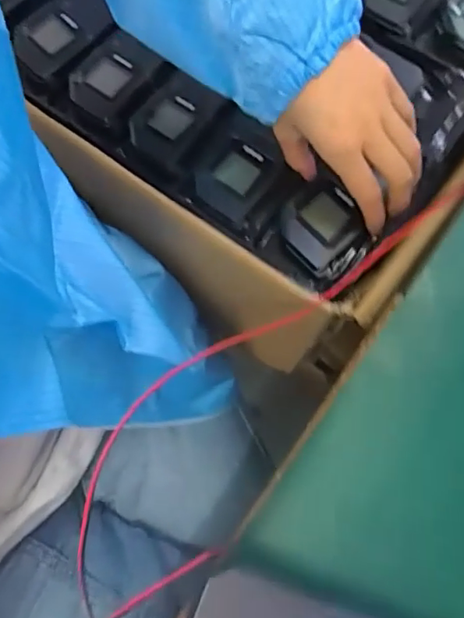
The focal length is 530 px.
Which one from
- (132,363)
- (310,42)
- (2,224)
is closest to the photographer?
(2,224)

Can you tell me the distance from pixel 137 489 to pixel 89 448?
6.6 centimetres

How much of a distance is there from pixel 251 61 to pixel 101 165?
0.456 ft

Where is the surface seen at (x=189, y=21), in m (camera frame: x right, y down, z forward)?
(-0.025, -0.173, 0.312)

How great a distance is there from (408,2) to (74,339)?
0.378 m

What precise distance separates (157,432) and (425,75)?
1.187 ft

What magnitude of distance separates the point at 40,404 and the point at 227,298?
16.4 centimetres

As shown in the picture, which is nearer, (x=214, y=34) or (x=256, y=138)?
(x=214, y=34)

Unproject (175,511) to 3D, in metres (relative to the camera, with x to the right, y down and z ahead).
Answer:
(-0.047, 0.170, 0.455)

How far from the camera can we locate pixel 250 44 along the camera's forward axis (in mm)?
310

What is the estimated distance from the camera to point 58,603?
41.0 cm

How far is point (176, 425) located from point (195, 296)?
4.26 inches

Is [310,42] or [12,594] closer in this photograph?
[310,42]

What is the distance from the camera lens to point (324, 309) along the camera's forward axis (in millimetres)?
352

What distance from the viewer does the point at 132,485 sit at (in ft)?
1.443

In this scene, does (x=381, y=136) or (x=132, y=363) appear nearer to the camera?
(x=381, y=136)

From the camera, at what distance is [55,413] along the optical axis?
309mm

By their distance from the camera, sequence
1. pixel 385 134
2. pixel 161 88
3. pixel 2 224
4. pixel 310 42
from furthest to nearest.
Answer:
1. pixel 161 88
2. pixel 385 134
3. pixel 310 42
4. pixel 2 224

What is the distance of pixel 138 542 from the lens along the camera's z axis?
444 mm

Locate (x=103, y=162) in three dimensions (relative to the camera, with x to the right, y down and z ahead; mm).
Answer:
(-96, -109, 391)

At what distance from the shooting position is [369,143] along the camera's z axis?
33.6 cm

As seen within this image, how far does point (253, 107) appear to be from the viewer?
14.14 inches

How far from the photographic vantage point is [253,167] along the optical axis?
41.1 cm
